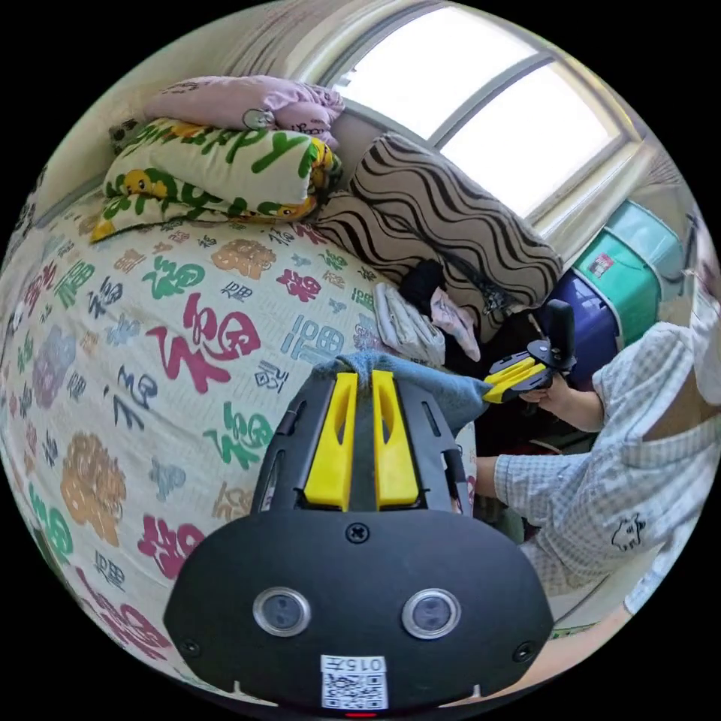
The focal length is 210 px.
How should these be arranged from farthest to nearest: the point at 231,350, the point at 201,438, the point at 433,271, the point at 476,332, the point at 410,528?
the point at 476,332, the point at 433,271, the point at 231,350, the point at 201,438, the point at 410,528

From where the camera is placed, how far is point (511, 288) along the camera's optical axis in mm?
806

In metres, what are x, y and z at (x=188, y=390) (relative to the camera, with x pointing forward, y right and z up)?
(0.297, -0.312, -0.041)

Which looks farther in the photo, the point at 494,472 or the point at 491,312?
the point at 491,312

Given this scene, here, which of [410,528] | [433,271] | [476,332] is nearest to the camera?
[410,528]

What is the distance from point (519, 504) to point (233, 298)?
3.209 ft

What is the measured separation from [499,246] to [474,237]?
4.81 inches

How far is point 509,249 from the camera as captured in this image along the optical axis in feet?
2.274

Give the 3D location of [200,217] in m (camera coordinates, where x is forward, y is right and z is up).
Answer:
(0.460, -0.542, 0.497)

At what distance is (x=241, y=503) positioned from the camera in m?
0.267

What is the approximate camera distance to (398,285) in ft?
2.922

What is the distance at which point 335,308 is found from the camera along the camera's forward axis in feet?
1.973

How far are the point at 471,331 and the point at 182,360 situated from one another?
34.79 inches

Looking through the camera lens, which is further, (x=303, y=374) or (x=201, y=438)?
(x=303, y=374)

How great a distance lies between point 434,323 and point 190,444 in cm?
69.4

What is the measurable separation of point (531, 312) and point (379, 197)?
0.891 m

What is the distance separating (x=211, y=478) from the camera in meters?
0.261

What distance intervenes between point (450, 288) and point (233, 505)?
103.6 centimetres

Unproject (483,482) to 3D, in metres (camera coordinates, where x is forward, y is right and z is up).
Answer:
(0.569, 0.394, -0.377)

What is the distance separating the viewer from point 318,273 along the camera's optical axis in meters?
0.643

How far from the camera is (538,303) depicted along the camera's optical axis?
0.818 metres

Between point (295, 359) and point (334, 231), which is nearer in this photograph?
point (295, 359)

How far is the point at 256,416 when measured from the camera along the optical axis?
1.147 feet
